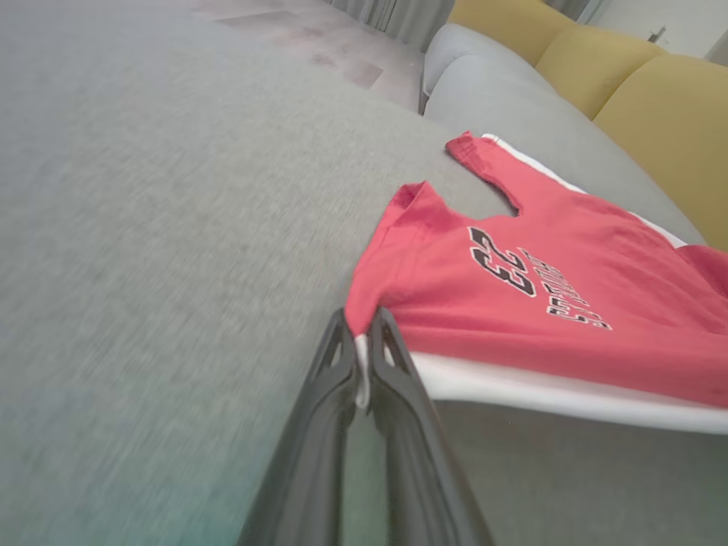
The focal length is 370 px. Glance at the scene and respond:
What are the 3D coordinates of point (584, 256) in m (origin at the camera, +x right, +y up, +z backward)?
(0.135, 0.010, -0.228)

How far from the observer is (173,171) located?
0.550ft

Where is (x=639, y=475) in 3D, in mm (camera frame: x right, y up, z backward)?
(116, -86, -149)

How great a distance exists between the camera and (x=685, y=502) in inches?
5.89

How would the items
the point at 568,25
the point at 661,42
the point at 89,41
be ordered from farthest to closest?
the point at 568,25
the point at 661,42
the point at 89,41

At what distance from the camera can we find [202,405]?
0.110m

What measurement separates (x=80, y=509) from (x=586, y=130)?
1118 mm

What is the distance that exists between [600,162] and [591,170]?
78mm

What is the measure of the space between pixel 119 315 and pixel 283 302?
0.179 ft

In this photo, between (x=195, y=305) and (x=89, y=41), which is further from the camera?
(x=89, y=41)

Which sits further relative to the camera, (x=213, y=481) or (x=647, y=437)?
(x=647, y=437)

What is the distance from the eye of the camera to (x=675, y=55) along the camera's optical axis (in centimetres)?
125.8

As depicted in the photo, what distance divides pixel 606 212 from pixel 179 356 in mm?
296

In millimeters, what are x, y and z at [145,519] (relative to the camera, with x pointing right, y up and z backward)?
(-56, -63, -89)

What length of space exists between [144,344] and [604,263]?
0.803ft

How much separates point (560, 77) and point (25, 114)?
229.6 cm

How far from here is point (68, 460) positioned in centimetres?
9.1

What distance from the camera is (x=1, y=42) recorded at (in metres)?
0.199

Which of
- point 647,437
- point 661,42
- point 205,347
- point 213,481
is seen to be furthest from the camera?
point 661,42

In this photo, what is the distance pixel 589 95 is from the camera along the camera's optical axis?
154.4 cm

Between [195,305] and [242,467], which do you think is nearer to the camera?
[242,467]

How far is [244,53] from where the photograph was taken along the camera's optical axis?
0.319 metres

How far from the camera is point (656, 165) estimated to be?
1037 mm
